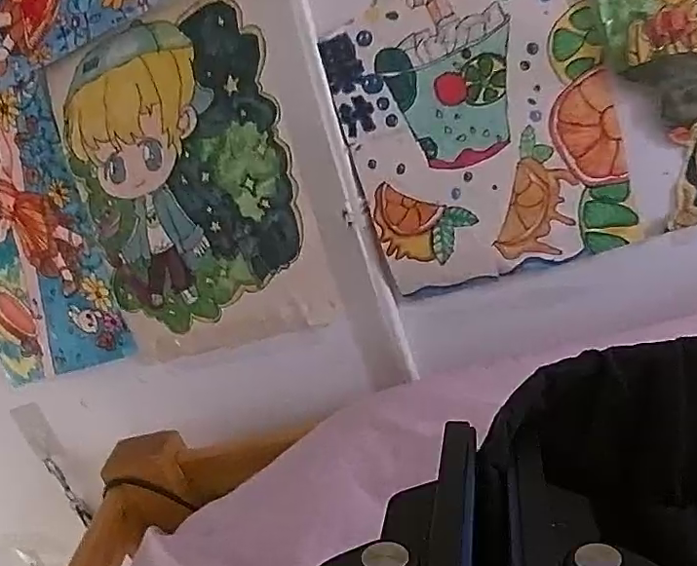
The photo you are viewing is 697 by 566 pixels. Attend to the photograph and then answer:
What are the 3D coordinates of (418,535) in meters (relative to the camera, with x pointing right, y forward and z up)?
(0.009, 0.084, -0.038)

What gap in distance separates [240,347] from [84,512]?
414mm

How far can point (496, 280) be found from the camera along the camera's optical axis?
59.7cm

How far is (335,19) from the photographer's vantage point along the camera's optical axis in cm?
52.9

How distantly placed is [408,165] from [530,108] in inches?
5.09

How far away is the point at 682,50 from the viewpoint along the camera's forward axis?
489 mm

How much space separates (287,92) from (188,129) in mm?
109

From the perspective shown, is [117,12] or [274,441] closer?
[117,12]

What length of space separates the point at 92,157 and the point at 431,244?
0.378 m

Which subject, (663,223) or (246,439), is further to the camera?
(246,439)

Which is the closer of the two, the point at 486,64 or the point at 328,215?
the point at 486,64

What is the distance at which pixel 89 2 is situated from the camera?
54.1 cm

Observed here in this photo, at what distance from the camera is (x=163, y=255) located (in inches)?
24.82

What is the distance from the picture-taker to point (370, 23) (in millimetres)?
527

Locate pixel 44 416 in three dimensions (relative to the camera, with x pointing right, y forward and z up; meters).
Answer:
(-0.431, 0.742, -0.178)

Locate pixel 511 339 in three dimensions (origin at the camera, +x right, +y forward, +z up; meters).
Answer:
(0.173, 0.620, -0.061)

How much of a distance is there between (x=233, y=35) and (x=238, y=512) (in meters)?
0.435

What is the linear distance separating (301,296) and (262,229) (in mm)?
81

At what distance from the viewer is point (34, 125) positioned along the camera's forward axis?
1.949 feet

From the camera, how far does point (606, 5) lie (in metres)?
0.487

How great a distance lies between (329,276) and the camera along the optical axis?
617mm
